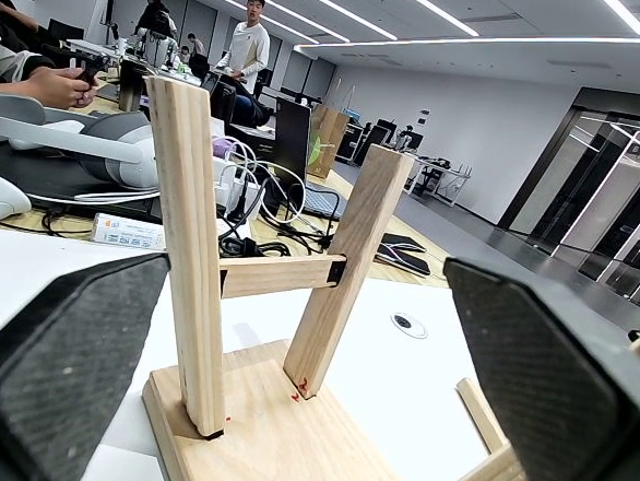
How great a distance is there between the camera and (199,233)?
0.156 metres

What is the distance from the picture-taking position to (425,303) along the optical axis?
23.69 inches

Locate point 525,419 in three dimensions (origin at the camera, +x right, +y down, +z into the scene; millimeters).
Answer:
(39, 34, 63)

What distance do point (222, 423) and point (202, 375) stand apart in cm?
4.6

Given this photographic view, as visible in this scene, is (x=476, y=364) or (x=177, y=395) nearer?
(x=476, y=364)

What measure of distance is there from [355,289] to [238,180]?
1.261 feet

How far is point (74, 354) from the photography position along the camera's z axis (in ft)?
0.173

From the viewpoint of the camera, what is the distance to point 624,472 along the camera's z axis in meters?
0.045

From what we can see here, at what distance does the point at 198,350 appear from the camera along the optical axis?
176 millimetres

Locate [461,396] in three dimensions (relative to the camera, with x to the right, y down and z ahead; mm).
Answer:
(168, 185, 394)

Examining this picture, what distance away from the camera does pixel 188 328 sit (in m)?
0.172

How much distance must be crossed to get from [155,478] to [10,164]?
0.497 m

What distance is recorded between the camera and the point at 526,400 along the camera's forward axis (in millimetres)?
62

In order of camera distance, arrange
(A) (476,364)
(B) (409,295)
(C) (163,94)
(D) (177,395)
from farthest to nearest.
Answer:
(B) (409,295) → (D) (177,395) → (C) (163,94) → (A) (476,364)

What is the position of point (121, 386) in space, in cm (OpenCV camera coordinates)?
(-4.1, 3.0, 6.7)

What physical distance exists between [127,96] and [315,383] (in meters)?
1.265

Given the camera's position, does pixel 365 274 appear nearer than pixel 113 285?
No

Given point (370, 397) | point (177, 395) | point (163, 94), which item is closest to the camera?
point (163, 94)

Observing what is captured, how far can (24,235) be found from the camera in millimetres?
358

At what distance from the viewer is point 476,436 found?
345mm

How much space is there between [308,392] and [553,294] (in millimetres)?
244

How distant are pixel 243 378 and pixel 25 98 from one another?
1.933 feet

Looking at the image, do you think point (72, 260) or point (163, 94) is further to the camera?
point (72, 260)
